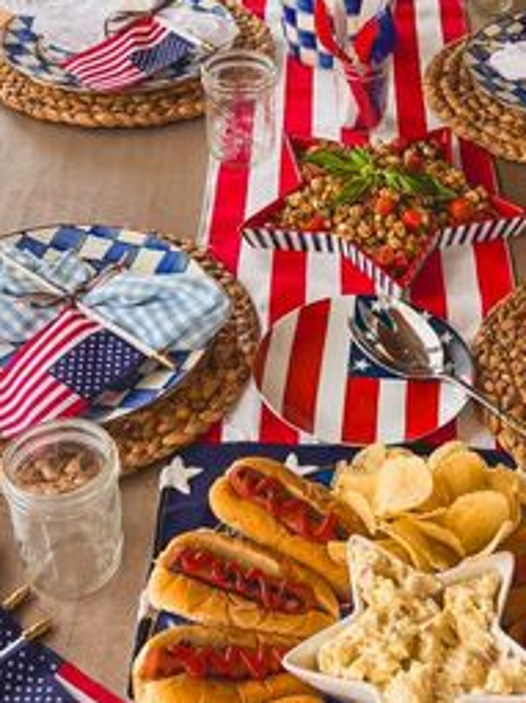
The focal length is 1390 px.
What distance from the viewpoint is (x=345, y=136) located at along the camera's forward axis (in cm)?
159

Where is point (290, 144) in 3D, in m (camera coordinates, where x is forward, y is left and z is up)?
(1.50, -0.03, 0.22)

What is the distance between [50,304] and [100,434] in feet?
0.81

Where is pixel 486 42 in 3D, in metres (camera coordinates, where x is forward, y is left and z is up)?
(1.70, -0.28, 0.39)

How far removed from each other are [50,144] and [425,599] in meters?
0.80

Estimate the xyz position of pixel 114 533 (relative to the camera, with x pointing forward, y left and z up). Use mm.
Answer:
(1090, 112, -135)

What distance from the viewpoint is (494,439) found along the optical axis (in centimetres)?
119

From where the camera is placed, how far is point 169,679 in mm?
942

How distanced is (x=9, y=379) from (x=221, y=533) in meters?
0.25

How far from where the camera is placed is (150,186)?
1502 millimetres

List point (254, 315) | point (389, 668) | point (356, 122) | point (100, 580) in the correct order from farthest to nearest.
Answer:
point (356, 122), point (254, 315), point (100, 580), point (389, 668)

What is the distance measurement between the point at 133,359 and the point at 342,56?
0.54 meters

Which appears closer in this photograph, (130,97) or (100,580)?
(100,580)

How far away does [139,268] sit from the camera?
1340 millimetres

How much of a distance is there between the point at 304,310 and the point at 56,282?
23 centimetres

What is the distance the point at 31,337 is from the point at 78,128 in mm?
407

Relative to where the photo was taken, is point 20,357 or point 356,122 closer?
point 20,357

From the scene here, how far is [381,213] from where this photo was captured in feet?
4.51

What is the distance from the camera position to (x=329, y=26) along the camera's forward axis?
166 cm

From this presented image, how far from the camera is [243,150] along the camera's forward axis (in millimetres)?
1542

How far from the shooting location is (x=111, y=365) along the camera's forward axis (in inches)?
47.5

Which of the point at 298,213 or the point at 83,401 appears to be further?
the point at 298,213

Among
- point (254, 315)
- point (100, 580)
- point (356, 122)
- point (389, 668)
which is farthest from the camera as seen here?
point (356, 122)
